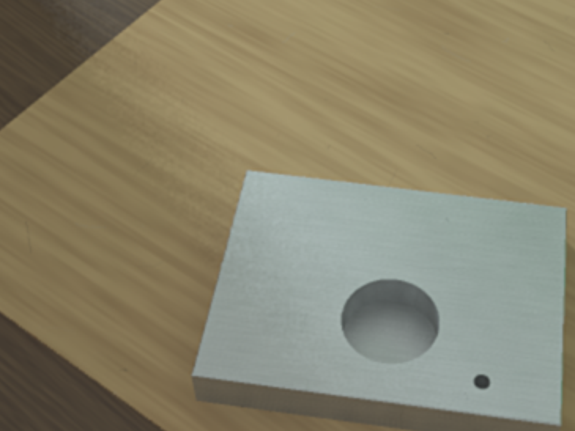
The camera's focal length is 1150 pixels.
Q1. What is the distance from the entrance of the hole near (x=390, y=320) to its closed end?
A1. 1.3 cm.

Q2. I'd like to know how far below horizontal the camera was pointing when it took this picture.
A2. 53°.

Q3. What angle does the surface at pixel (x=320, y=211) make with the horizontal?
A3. 0°.

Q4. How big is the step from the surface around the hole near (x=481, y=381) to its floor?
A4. 0.6 cm.

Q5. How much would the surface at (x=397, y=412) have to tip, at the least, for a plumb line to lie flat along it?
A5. 0°.

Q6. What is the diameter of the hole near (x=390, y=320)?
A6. 3.2 cm.

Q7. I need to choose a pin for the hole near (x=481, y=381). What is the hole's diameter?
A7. 0.5 cm.

